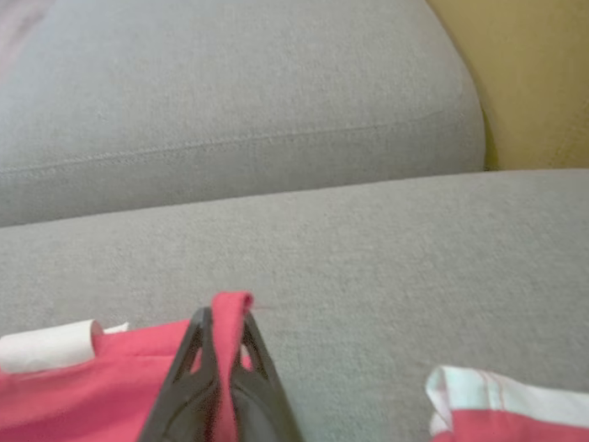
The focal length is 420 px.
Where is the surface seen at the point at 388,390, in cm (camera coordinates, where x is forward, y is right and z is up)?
(18.2, 4.1, -7.4)

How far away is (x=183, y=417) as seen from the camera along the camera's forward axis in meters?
0.066

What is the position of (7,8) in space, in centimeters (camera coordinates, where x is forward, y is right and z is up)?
(171.6, -122.9, 92.7)

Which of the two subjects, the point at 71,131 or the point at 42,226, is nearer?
the point at 42,226

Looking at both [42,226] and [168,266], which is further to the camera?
[42,226]

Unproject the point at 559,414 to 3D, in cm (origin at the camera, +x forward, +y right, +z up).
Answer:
(13.4, 8.1, -6.0)

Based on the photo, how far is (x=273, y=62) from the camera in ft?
1.417

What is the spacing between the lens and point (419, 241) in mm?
257

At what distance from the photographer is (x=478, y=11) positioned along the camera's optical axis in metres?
0.483

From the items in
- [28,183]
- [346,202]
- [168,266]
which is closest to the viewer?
[168,266]

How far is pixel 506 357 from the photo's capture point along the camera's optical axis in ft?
0.642

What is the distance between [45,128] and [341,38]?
12.25 inches

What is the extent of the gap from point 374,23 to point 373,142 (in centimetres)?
15.8

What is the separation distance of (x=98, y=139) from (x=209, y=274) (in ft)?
0.785

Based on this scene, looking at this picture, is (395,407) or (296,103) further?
(296,103)

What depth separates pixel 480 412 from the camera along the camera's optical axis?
12.6cm

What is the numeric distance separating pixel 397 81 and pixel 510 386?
33.6cm

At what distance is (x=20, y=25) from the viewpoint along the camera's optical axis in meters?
1.568

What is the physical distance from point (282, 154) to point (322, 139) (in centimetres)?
3.8

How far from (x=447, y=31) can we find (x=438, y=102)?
0.582 ft

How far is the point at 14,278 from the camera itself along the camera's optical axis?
0.238 metres

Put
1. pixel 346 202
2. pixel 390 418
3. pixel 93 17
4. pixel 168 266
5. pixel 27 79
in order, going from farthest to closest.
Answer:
pixel 93 17
pixel 27 79
pixel 346 202
pixel 168 266
pixel 390 418

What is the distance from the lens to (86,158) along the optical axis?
0.389 meters
